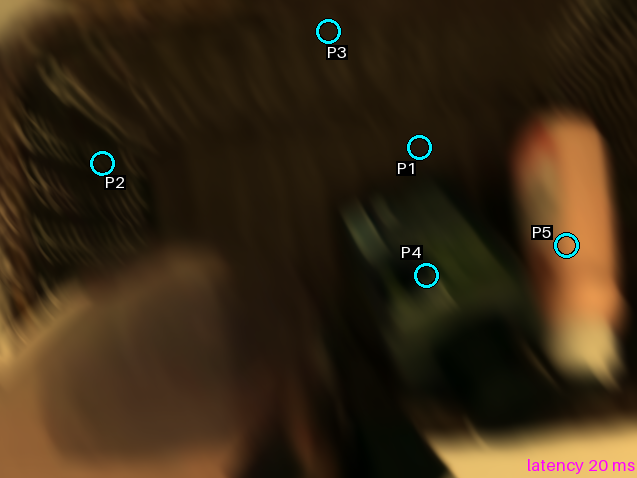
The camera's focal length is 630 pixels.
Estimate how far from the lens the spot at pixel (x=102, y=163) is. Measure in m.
0.343 meters
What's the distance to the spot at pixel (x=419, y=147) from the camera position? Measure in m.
0.349 meters
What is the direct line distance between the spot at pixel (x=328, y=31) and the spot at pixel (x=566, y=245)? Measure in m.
0.149 meters
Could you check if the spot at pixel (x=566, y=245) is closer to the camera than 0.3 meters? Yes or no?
yes
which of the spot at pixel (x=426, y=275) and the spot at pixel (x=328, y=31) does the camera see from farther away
the spot at pixel (x=328, y=31)
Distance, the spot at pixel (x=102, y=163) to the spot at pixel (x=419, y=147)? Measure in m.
0.173 meters
